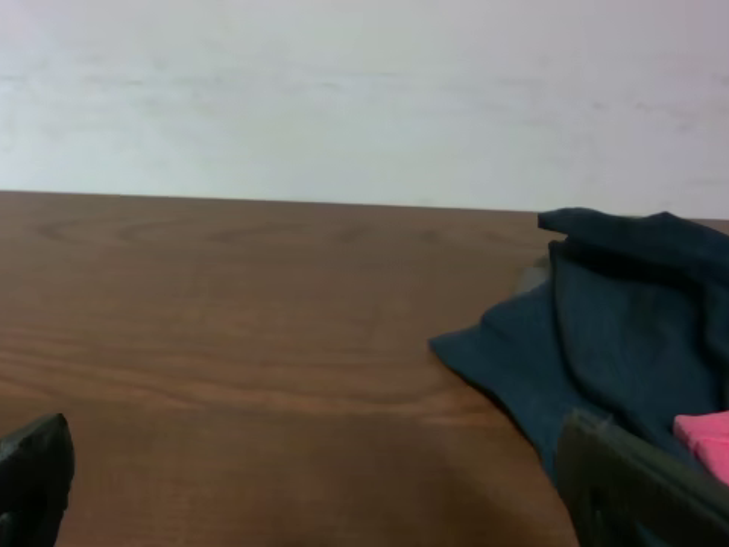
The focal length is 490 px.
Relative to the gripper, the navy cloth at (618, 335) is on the right.
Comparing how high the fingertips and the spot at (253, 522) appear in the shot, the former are higher.
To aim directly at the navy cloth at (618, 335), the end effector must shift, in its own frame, down.
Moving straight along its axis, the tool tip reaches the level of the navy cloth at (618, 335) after 20.9 centimetres.
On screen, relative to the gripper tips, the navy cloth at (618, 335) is higher.
